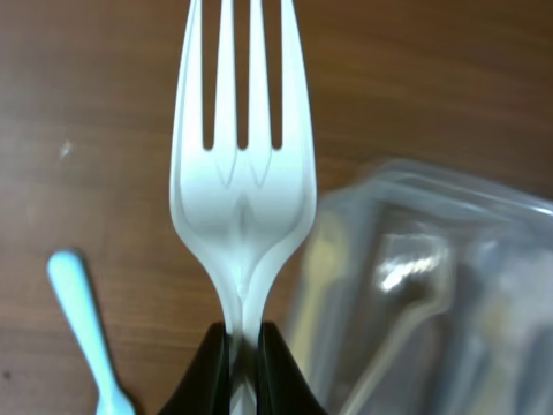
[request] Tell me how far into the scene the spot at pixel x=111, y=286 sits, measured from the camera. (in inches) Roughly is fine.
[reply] 10 inches
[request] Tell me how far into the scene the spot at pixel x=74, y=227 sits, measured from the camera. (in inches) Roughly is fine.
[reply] 10 inches
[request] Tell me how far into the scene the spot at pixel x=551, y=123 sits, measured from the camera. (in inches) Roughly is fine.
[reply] 12 inches
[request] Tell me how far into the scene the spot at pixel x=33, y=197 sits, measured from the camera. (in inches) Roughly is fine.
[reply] 9 inches
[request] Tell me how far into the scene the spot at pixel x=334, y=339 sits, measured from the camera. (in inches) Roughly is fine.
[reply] 11 inches
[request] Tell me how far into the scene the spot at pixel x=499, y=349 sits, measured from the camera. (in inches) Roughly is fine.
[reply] 12 inches
